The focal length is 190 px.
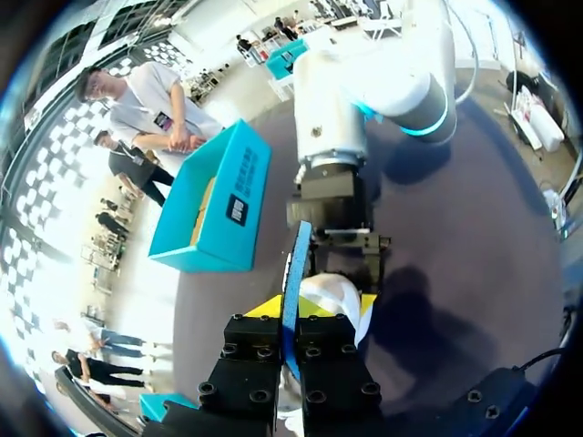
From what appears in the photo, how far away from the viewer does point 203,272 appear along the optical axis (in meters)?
0.482

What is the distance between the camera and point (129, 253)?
4.226 m

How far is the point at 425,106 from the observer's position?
0.470ft

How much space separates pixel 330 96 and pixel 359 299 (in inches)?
9.86

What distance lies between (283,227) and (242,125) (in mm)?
296

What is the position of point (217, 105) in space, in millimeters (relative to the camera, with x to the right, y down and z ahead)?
(-2229, -3601, 4785)

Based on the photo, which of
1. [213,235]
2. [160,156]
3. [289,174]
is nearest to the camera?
[213,235]

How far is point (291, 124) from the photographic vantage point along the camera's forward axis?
0.565 meters

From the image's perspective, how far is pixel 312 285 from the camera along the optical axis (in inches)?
7.52

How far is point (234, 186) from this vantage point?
0.396 m

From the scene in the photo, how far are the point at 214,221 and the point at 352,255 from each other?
0.815ft

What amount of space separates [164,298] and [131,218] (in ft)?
14.803

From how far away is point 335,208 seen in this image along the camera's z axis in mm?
201

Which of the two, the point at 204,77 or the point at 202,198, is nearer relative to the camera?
the point at 202,198

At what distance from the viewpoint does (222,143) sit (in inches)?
20.89

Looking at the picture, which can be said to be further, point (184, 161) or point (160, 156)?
point (160, 156)

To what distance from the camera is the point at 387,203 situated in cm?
30.0

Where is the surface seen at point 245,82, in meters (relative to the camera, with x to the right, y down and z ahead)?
(-1.328, -4.176, 4.496)

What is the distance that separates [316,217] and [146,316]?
391.7 centimetres

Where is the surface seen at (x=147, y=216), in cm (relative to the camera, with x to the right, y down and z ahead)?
(-399.8, -18.8, 430.5)

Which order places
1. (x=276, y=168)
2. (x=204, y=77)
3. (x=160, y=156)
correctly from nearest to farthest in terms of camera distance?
(x=276, y=168), (x=160, y=156), (x=204, y=77)

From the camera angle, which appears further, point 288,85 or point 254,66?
point 254,66
